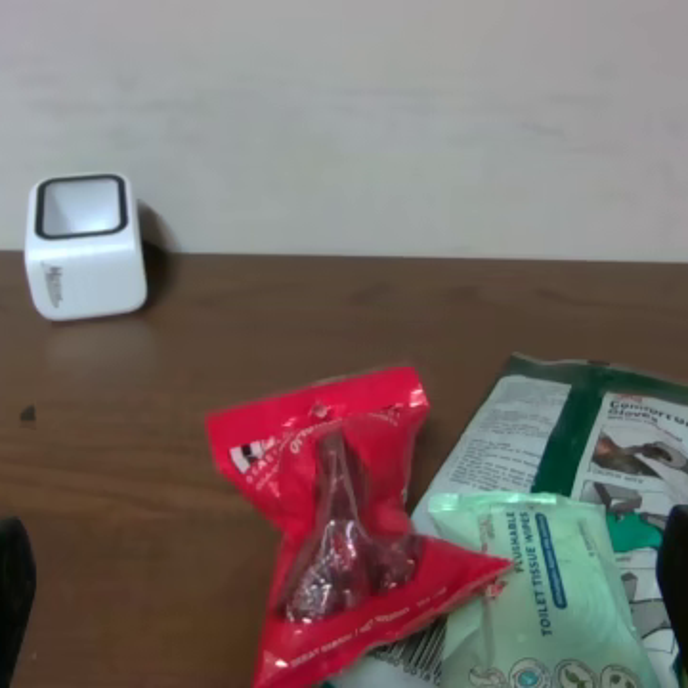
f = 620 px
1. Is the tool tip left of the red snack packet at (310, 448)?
No
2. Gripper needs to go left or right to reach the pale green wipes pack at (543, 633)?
Right
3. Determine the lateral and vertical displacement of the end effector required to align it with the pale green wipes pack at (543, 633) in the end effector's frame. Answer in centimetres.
Right: 7.4 centimetres, down: 11.7 centimetres
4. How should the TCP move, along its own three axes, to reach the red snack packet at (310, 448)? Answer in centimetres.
Left: 1.2 centimetres, down: 8.6 centimetres, forward: 15.8 centimetres
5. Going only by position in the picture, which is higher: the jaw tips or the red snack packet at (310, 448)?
The red snack packet at (310, 448)
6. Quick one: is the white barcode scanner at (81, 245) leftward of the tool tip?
Yes
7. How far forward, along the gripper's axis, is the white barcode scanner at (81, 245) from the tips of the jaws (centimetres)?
38.6 centimetres
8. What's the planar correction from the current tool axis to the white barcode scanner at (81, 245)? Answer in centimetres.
Left: 19.8 centimetres, down: 5.8 centimetres
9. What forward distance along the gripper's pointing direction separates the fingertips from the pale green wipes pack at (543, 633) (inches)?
3.5 inches
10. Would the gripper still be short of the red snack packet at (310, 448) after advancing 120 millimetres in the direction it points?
Yes
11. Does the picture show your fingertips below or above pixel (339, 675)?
Above
